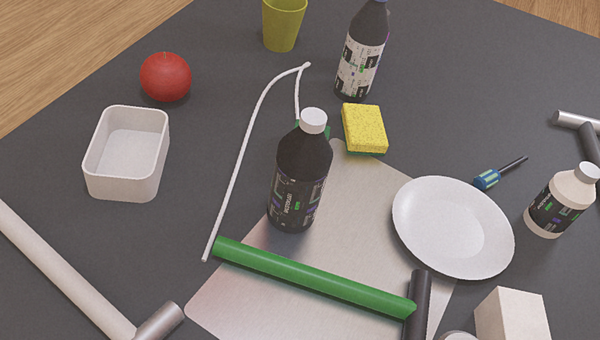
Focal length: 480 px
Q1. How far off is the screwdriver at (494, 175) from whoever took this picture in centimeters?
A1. 74.7

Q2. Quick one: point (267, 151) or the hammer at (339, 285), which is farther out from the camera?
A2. point (267, 151)

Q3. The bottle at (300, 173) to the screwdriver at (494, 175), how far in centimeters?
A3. 36.1

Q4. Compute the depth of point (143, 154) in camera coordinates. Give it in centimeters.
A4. 69.1

